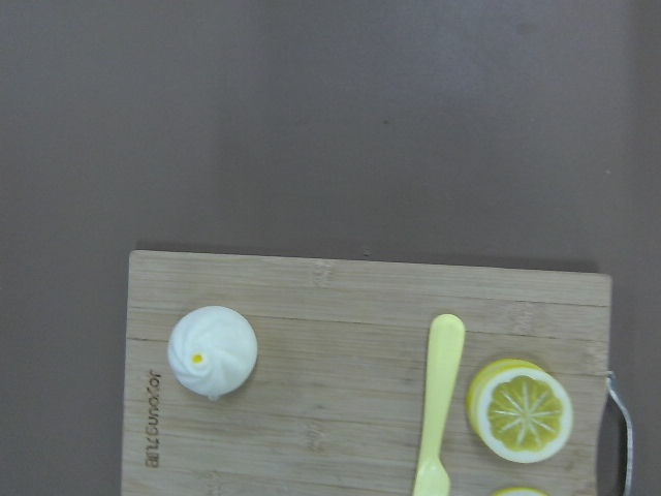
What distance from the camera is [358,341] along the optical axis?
0.326 meters

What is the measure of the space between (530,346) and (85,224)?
1.106ft

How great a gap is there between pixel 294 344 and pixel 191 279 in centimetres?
8.8

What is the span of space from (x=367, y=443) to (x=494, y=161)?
0.212 metres

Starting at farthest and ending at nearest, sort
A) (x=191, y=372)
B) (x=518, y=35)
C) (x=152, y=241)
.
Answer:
(x=152, y=241)
(x=518, y=35)
(x=191, y=372)

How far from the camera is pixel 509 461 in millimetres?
312

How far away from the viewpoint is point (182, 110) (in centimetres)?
36.2

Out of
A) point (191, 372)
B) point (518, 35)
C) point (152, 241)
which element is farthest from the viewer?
point (152, 241)

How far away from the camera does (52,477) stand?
0.374 meters

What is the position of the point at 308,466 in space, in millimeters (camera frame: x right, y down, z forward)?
(-16, 152, 330)

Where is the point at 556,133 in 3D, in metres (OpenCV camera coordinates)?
(0.153, -0.077, 0.325)

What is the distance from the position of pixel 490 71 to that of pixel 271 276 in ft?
0.683

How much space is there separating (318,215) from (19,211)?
0.793 feet

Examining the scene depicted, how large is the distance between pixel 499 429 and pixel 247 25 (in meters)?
0.330

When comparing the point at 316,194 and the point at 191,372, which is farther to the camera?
the point at 316,194

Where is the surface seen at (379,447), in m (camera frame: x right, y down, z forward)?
(0.032, 0.136, 0.323)

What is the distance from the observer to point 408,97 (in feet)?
1.110

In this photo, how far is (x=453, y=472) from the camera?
31.6 cm

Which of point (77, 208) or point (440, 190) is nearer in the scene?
point (440, 190)

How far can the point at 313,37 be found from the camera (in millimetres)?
348

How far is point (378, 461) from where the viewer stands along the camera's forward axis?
0.323 meters

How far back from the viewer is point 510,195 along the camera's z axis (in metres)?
0.329
